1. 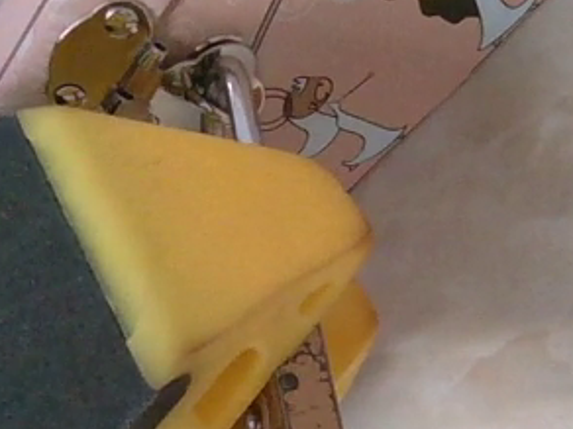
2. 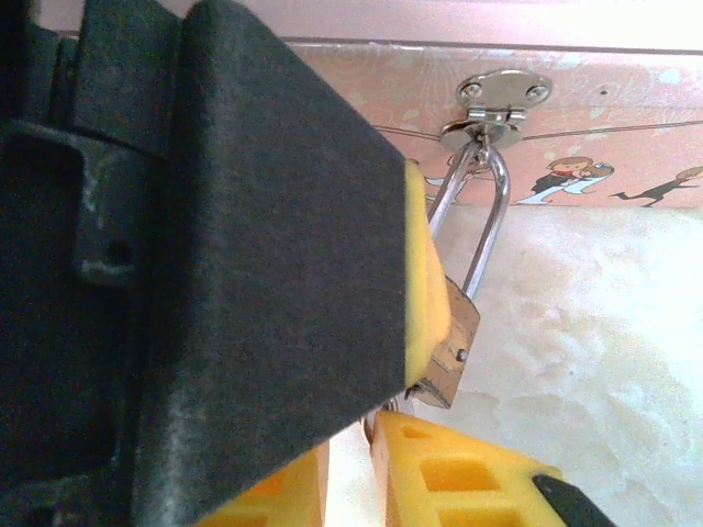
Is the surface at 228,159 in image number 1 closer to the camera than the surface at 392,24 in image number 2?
yep
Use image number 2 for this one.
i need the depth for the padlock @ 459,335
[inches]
4
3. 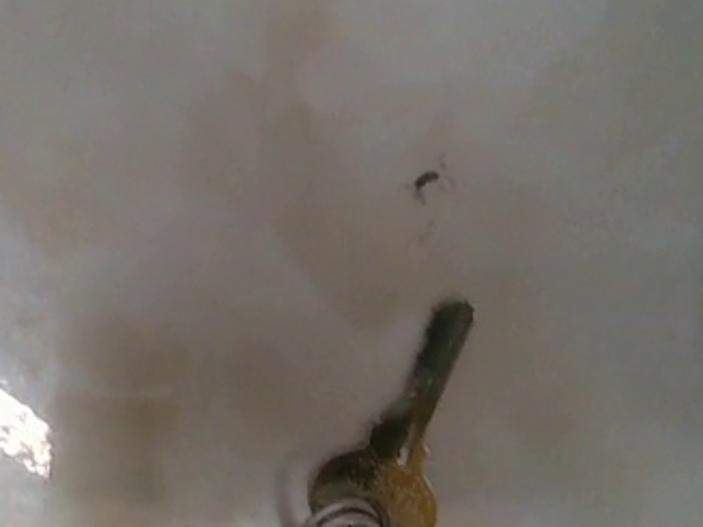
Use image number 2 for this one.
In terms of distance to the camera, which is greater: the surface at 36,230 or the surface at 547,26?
surface at 547,26
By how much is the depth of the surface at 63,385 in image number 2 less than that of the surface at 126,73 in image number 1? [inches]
3
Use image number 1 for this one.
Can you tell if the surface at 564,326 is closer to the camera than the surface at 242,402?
nope
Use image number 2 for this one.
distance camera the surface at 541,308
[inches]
7
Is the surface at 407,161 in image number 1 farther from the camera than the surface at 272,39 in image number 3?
yep
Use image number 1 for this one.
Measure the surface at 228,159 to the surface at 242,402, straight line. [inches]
1
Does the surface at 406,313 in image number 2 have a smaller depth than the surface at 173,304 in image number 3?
yep
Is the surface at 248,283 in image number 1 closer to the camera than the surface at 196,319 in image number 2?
nope
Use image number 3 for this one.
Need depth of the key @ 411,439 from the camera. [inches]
4
